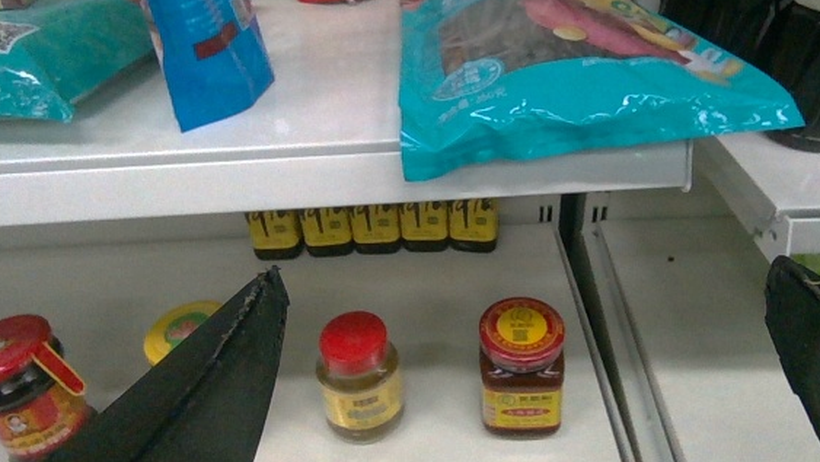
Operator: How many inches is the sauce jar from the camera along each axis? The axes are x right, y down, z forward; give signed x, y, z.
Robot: (1.7, 5.3, 18.8)
